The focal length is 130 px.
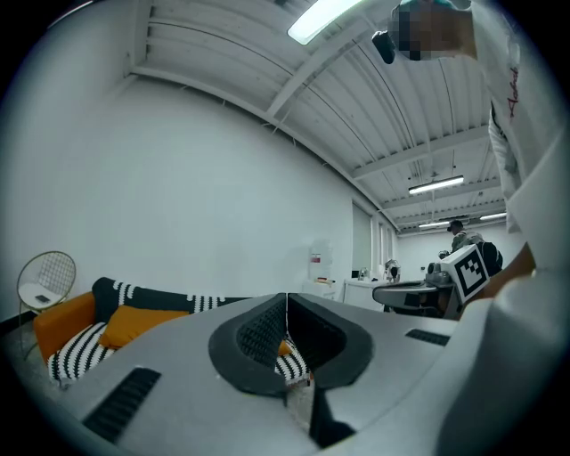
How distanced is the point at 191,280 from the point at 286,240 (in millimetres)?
1024

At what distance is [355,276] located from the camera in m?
2.67

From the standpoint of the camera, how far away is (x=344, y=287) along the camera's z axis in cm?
214.7

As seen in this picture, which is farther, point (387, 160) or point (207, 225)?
point (387, 160)

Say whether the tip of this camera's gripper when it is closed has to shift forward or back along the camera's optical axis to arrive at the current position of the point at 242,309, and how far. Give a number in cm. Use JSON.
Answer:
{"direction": "back", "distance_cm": 3.8}

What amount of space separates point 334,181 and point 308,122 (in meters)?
1.17

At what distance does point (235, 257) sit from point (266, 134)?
1.62m

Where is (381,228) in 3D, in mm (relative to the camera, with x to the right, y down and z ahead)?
(3304, 67, 4193)

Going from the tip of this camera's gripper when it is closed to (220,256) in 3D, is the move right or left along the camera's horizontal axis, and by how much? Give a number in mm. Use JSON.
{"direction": "left", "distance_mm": 596}

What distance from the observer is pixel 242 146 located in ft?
4.47

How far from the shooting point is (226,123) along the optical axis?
1.26 meters

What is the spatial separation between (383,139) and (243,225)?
2450mm

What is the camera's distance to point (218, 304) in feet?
3.07

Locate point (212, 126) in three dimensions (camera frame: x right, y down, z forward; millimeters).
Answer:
(-828, -1095, 1160)

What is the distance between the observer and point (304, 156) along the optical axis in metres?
2.00

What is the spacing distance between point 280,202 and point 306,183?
0.62 meters

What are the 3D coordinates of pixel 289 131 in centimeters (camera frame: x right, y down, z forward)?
(1.5, -132.2, 163.7)

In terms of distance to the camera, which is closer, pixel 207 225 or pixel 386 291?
pixel 386 291

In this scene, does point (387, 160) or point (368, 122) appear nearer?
point (368, 122)

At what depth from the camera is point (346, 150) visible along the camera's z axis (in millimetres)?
2113

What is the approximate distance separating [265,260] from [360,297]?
1699 millimetres

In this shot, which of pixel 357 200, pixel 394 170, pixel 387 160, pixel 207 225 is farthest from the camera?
pixel 357 200

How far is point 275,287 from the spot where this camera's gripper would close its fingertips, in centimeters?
139.0

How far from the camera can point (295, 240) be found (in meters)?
1.62

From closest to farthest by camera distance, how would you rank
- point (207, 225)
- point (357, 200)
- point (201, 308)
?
point (201, 308), point (207, 225), point (357, 200)

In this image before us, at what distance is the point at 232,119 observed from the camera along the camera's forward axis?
1.32 m

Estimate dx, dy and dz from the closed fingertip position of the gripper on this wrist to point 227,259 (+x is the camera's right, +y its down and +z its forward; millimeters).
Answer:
(-545, 241, 1009)
